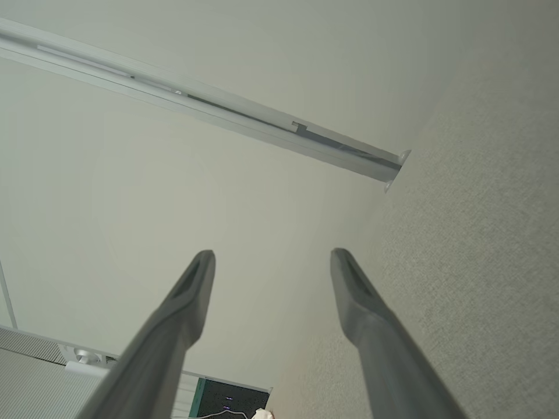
[request] Would you say the point at <347, 288> sits under 60 mm away from the camera? (Y/N)
[reply] N
[request] Would you say the point at <65, 254> sits under 400 mm away from the camera? (Y/N)
[reply] N
[request] Would you say the point at <89, 222> sits under 300 mm away from the camera? (Y/N)
[reply] N
